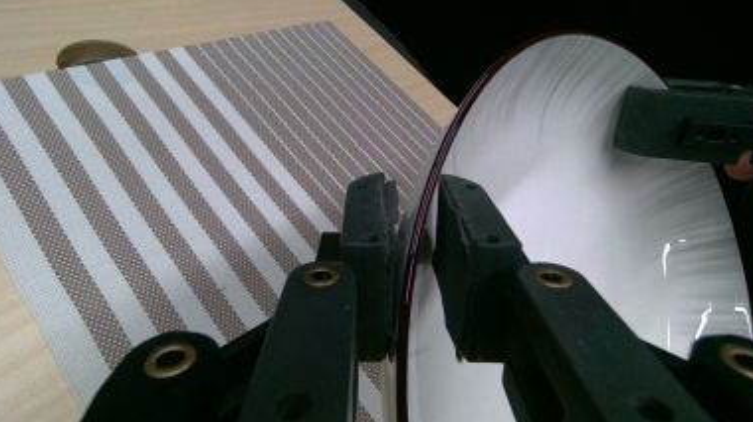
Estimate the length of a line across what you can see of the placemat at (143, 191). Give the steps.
Physical size ≈ 29.5 cm
Opposite edges: (2, 255), (390, 81)
Size in the image = √((390 − 2)² + (255 − 81)²) = 425 px
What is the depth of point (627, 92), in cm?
15.3
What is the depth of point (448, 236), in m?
0.091
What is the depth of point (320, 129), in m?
0.321
